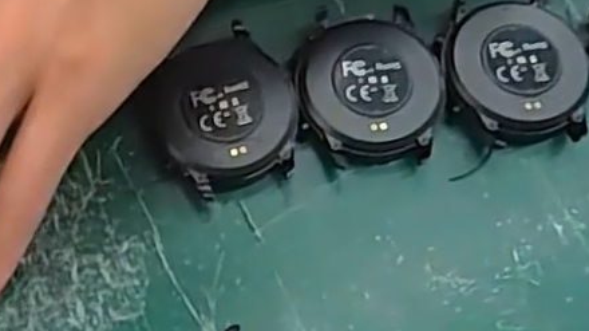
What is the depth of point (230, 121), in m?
0.24
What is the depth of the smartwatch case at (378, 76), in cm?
24.8
